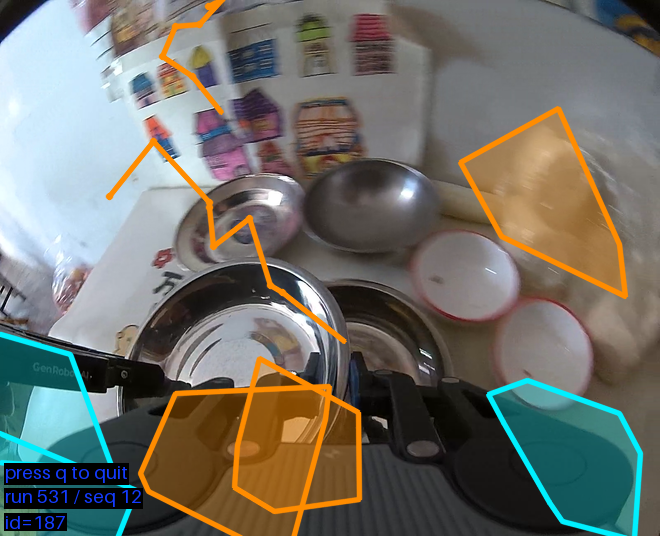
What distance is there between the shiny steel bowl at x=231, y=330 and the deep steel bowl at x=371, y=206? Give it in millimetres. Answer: approx. 176 millimeters
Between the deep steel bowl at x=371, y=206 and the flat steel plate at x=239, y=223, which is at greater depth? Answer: the flat steel plate
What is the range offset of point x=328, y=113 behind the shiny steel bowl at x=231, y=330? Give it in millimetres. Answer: approx. 83 millimeters
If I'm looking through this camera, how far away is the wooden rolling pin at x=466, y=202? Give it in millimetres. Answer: approx. 283 millimeters
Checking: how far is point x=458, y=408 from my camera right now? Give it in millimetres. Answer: approx. 70 millimeters
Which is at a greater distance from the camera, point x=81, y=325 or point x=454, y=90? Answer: point x=81, y=325
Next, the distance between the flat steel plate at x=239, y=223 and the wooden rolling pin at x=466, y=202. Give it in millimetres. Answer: approx. 256 millimeters
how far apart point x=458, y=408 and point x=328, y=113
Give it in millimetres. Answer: approx. 292 millimeters
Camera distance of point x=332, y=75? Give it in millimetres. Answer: approx. 233 millimeters
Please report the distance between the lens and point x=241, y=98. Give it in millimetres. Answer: approx. 272 millimeters
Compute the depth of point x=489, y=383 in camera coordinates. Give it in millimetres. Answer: approx. 212 millimeters
